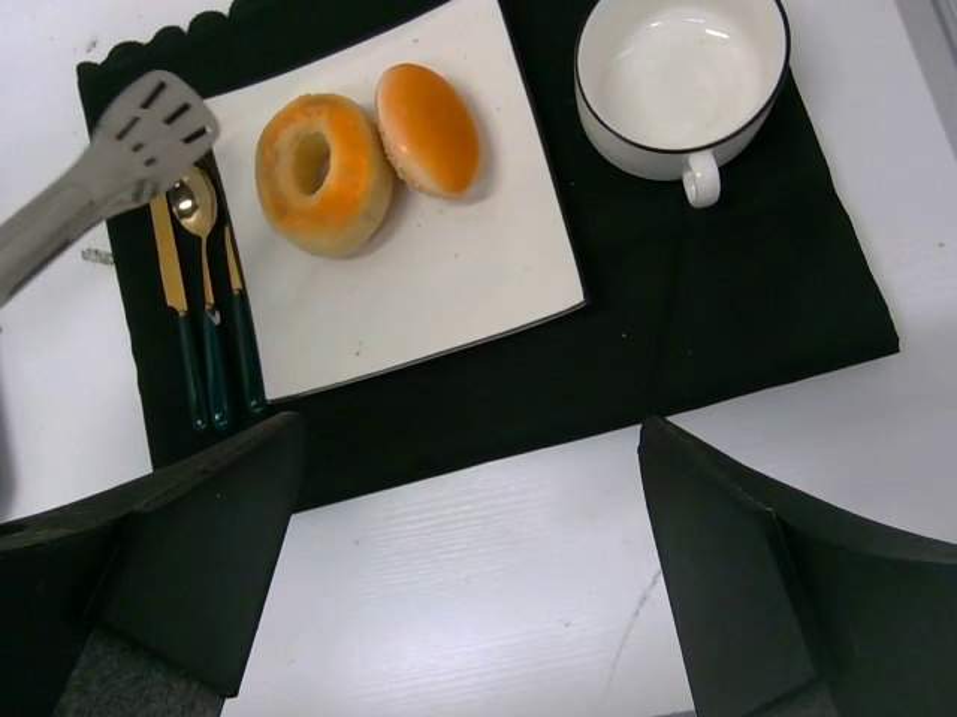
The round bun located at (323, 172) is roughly 0.08 meters across.
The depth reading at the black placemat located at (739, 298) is 0.33 meters.
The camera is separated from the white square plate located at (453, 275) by 0.36 meters.
